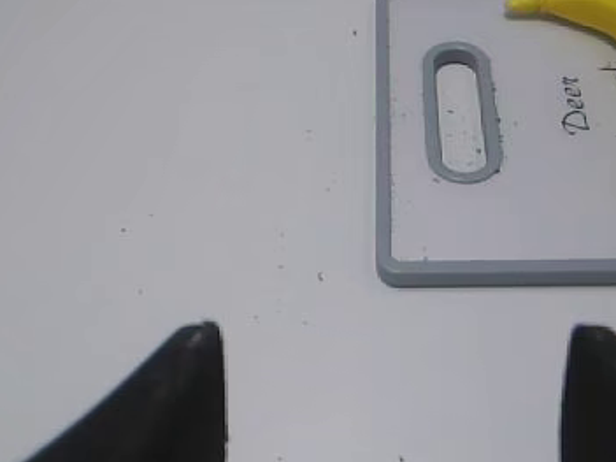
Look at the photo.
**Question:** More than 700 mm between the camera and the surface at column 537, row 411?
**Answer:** no

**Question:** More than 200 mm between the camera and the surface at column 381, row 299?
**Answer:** yes

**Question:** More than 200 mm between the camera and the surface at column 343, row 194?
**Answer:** yes

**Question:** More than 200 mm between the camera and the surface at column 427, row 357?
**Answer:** yes

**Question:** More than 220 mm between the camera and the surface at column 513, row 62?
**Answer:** yes

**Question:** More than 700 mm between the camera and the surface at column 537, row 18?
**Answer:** no

